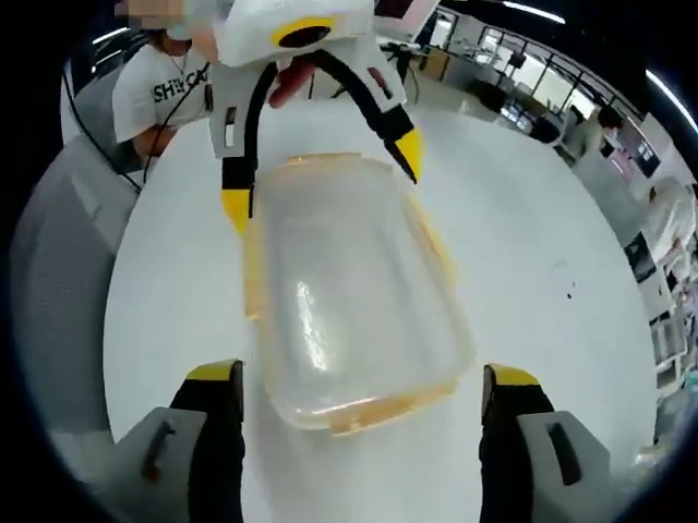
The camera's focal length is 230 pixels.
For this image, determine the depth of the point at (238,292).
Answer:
The point at (238,292) lies at roughly 180 mm from the camera.
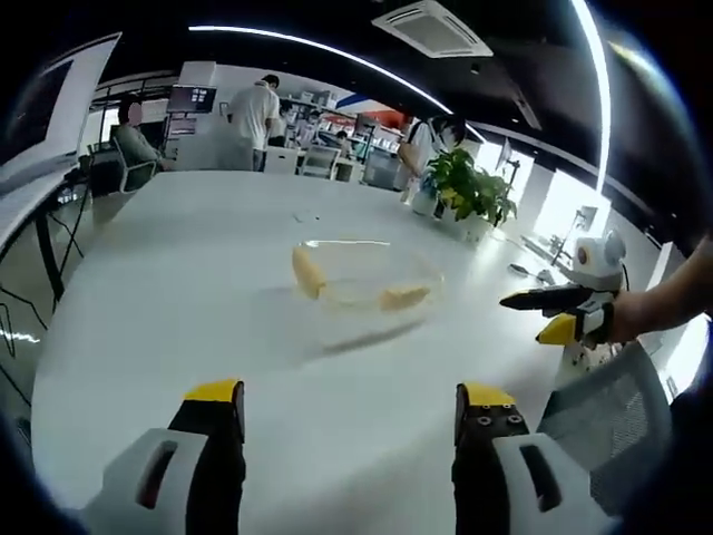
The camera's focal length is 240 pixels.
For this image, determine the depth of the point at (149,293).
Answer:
The point at (149,293) lies at roughly 209 mm from the camera.
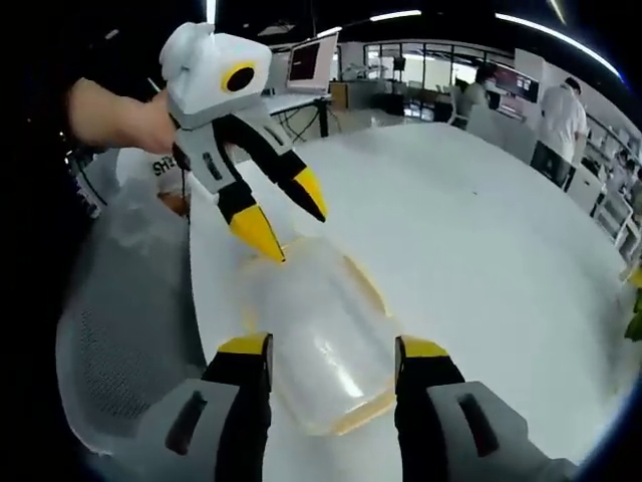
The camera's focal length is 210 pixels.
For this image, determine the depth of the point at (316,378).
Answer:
The point at (316,378) lies at roughly 191 mm from the camera.
